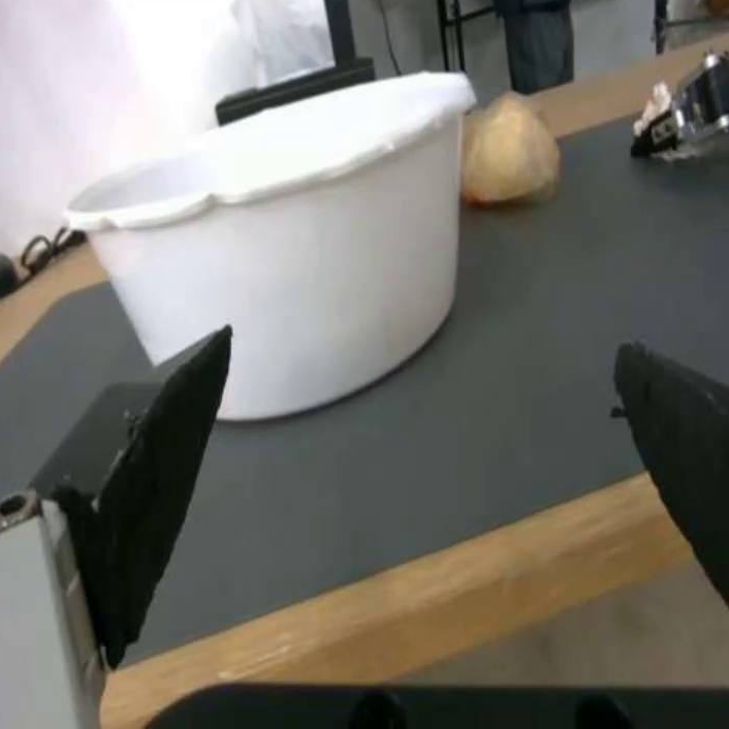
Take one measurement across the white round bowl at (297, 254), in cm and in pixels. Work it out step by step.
Physical span ~ 17.2 cm
Edge pixels: (133, 327), (460, 184)
Span in pixels = sqrt((460 - 133)**2 + (327 - 184)**2) = 357 px
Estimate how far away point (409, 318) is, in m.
0.245
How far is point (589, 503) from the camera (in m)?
0.173
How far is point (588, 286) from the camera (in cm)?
28.0
